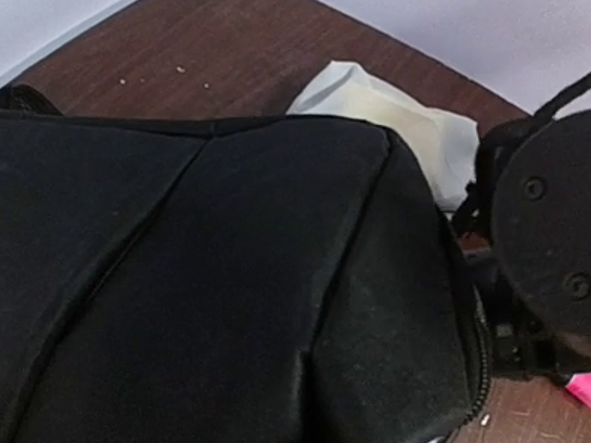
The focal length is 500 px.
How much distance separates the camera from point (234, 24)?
0.53 meters

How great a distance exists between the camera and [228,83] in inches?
18.66

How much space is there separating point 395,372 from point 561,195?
2.11 inches

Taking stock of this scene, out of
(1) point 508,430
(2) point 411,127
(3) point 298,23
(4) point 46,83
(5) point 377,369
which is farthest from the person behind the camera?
(3) point 298,23

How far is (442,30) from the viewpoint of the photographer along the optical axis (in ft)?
1.94

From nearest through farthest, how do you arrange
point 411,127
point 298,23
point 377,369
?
point 377,369, point 411,127, point 298,23

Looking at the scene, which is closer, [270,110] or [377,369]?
[377,369]

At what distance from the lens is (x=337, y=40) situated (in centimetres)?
54.4

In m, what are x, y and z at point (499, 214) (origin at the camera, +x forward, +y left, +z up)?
(0.105, -0.045, 0.002)

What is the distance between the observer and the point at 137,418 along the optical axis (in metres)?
0.13

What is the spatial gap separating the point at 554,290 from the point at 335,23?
0.54 metres

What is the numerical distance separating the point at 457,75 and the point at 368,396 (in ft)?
1.72

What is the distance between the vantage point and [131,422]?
12.9cm

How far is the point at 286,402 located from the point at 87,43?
0.49m

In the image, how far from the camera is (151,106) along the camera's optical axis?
1.452 feet

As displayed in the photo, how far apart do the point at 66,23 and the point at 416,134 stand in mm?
401

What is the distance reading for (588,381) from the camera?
330 mm

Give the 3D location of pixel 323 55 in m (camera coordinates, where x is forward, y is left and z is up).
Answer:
(0.523, -0.028, 0.180)

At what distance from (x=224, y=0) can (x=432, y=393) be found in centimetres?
56.3

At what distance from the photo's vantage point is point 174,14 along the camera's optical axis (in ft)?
1.74

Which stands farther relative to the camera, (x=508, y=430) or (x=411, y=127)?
(x=411, y=127)

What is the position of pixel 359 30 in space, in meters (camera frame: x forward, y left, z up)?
(0.566, -0.073, 0.229)
